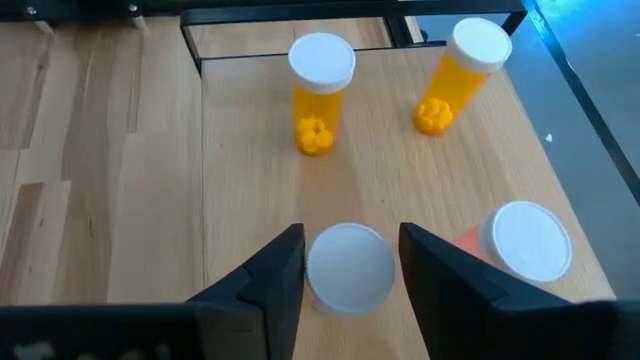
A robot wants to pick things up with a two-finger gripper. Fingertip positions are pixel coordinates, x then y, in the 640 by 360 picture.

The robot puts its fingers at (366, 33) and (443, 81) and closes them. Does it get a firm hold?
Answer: No

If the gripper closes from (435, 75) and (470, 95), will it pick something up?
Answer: No

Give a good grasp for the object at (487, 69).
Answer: [[411, 62], [496, 109]]

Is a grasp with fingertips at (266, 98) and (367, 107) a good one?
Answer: Yes

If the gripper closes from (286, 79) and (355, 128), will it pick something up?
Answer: Yes

